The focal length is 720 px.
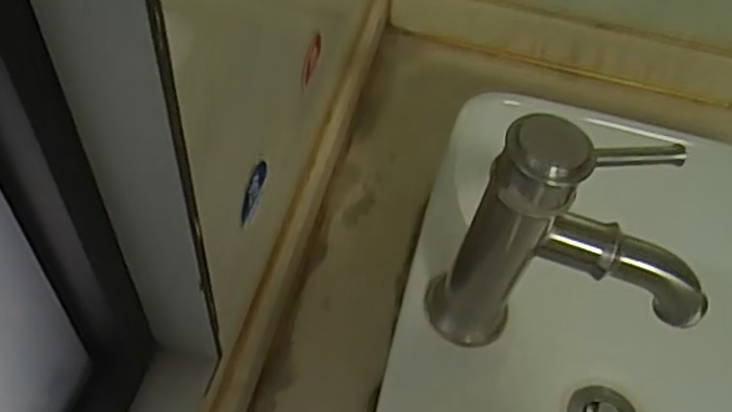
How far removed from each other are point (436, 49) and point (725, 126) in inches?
14.21

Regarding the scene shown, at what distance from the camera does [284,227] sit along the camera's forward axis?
0.632 metres

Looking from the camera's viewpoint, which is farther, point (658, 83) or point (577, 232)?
point (658, 83)

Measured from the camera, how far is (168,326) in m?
0.475

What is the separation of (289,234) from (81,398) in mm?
226

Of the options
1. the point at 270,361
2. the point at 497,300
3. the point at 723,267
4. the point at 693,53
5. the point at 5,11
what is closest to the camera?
the point at 5,11

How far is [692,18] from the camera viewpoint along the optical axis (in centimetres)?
80.5

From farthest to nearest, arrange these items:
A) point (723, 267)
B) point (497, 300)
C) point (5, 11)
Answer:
point (723, 267)
point (497, 300)
point (5, 11)

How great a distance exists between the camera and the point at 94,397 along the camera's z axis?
0.476 metres

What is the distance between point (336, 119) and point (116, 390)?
349mm

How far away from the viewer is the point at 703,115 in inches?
34.39

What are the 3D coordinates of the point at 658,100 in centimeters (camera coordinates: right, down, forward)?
(35.3, -12.7, 87.3)

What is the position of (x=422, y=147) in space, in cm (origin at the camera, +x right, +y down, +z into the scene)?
(6.1, -6.3, 78.2)

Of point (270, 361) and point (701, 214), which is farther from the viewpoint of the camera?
point (701, 214)

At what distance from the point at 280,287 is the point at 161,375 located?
0.136 m

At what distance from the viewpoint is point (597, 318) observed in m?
0.780

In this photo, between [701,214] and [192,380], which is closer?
[192,380]

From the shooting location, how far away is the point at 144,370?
50.5 centimetres

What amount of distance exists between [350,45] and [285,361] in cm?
34.7

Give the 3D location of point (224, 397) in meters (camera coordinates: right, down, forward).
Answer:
(-0.107, 0.144, 0.544)

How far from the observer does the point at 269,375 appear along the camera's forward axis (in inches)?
24.45

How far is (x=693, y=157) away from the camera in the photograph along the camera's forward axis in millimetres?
708

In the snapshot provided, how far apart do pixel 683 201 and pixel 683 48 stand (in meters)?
0.211
